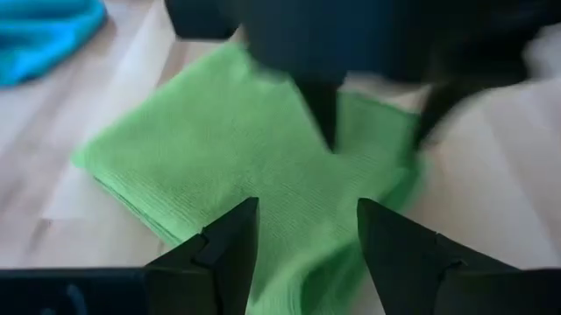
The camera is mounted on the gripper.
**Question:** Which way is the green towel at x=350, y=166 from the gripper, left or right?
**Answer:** Right

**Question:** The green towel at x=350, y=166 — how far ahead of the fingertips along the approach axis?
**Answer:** 3.0 in

